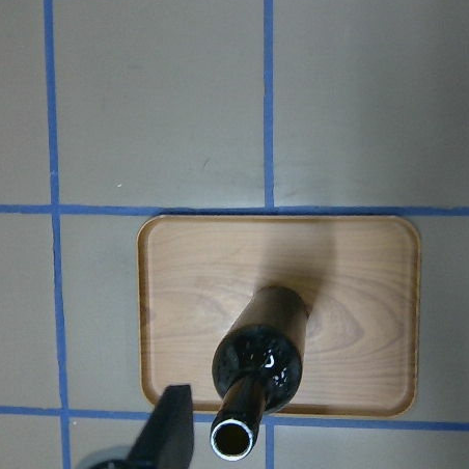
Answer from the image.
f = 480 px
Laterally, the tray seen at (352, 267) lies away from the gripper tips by 1.8 inches right.
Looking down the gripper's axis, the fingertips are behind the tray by 14.4 inches.
